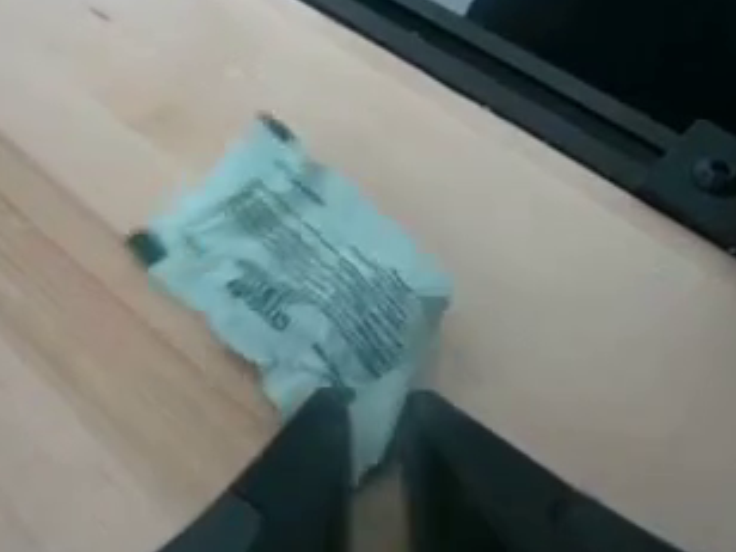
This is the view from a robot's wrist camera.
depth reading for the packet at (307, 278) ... 4.3 inches
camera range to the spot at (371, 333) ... 4.2 inches
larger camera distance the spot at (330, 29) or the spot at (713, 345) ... the spot at (330, 29)
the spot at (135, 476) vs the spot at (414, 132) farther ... the spot at (414, 132)
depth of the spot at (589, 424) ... 4.5 inches
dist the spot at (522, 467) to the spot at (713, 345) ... 2.3 inches
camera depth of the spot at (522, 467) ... 3.2 inches
